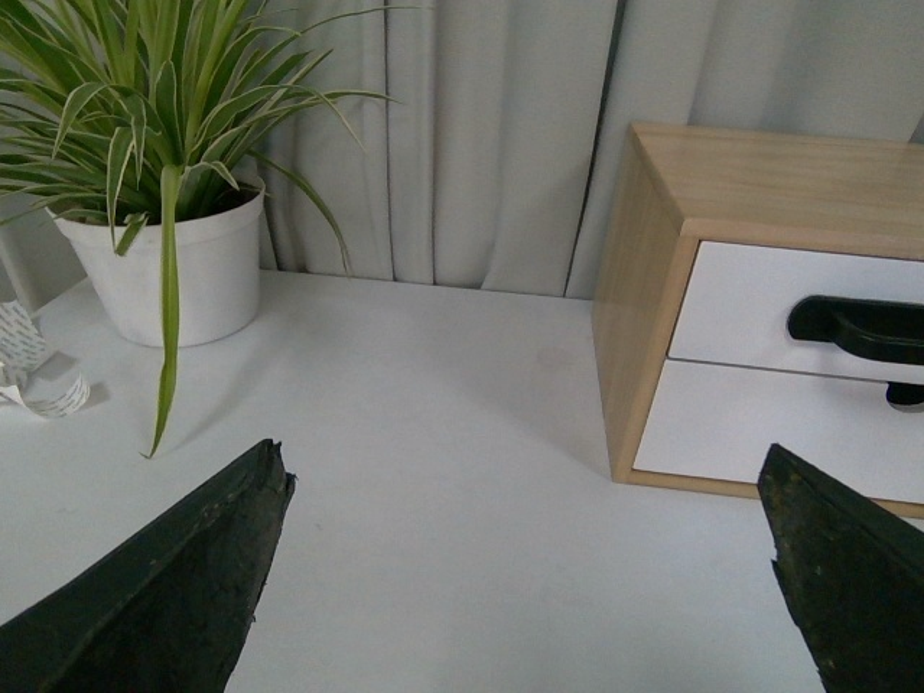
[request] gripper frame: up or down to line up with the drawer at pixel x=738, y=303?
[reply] down
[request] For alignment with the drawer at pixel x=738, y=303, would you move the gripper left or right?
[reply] right
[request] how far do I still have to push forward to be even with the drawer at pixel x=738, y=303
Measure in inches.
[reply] 9.3 in
